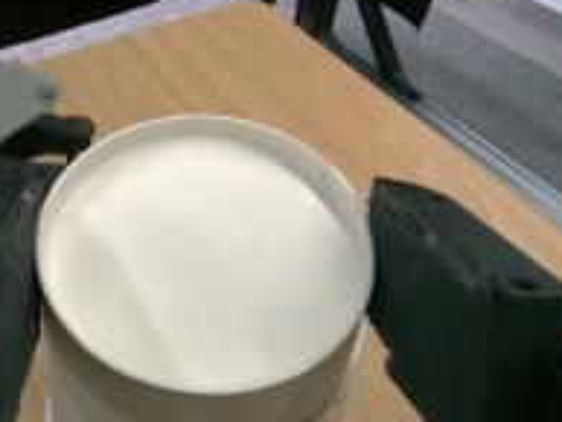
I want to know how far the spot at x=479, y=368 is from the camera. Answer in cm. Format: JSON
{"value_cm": 7.8}
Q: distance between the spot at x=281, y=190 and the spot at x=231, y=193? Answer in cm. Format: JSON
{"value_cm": 0.8}
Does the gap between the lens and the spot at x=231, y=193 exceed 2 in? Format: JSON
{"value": true}
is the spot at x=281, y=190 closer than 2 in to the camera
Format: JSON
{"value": false}
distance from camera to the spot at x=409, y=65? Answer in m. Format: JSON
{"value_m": 1.799}
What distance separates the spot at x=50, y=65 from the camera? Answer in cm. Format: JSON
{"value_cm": 58.1}
